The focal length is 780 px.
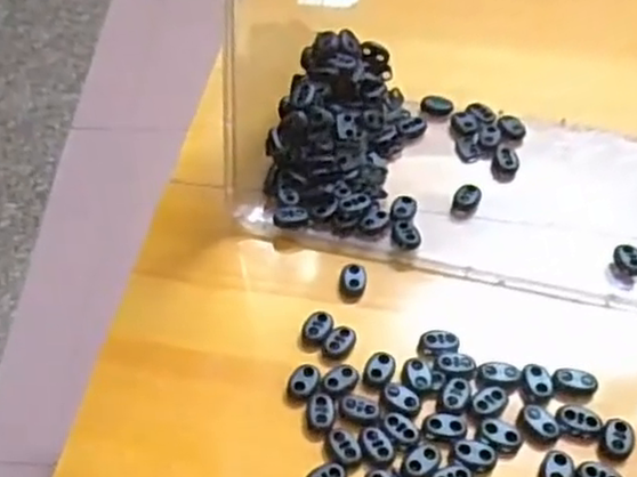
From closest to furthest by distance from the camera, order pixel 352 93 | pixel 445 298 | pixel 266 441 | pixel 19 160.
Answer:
pixel 266 441, pixel 445 298, pixel 352 93, pixel 19 160

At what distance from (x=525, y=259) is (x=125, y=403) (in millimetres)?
247

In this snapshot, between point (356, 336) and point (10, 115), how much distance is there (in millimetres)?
1130

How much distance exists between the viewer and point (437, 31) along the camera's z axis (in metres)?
0.65

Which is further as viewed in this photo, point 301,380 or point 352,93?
point 352,93

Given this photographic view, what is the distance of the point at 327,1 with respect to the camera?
645mm

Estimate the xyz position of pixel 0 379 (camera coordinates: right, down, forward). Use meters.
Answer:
(-0.419, 0.185, 0.974)

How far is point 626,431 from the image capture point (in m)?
0.40

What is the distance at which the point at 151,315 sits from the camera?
0.45 m

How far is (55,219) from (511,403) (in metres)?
0.93

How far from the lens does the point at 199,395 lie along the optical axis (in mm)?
410

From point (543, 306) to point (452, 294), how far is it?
0.05 m

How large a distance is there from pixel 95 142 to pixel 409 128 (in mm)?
898

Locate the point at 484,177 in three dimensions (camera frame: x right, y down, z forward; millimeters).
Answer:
(104, -38, 517)

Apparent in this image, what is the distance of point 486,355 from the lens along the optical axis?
0.43 meters

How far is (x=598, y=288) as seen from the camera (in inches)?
18.11

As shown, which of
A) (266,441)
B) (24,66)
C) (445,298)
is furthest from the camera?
(24,66)

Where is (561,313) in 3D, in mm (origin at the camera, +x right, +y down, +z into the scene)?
(134, 43, 450)

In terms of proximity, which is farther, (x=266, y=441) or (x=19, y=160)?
(x=19, y=160)

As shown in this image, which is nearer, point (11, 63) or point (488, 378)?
point (488, 378)

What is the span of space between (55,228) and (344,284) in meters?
0.82

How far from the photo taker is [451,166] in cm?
52.4

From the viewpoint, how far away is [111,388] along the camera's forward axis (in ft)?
1.33
